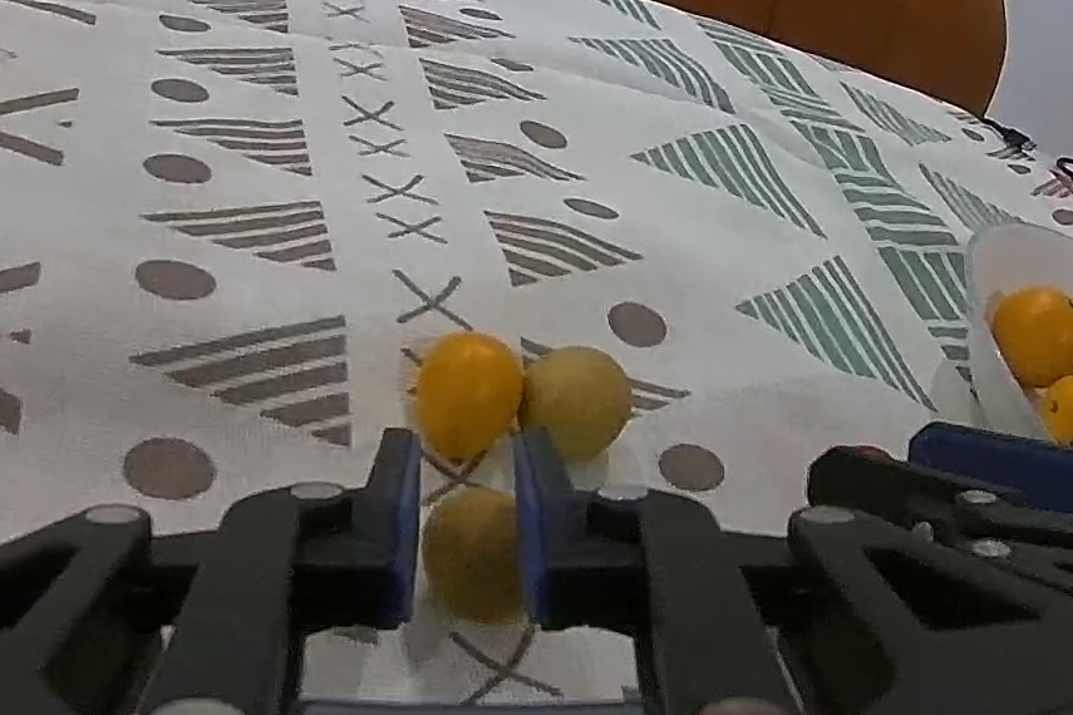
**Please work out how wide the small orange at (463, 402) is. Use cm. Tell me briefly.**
2.3 cm wide.

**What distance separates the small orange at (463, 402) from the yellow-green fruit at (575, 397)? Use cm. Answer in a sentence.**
My estimate is 2.5 cm.

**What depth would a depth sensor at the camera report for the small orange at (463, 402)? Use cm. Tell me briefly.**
Around 19.9 cm.

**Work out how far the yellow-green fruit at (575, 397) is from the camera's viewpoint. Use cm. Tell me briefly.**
Roughly 20.5 cm.

